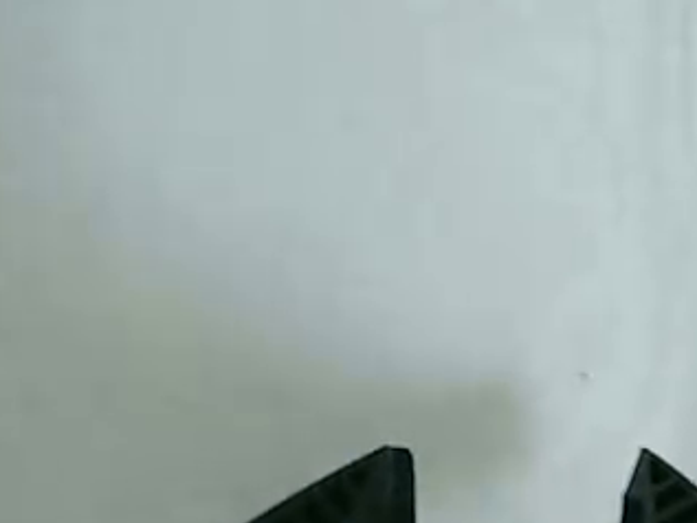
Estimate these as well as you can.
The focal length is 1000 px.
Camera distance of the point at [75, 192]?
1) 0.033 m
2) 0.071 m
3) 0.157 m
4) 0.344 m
3
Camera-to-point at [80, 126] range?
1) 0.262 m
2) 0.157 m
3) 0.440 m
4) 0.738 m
2
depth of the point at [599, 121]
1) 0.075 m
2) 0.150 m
2
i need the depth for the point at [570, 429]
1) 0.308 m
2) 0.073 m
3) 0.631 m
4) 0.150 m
4
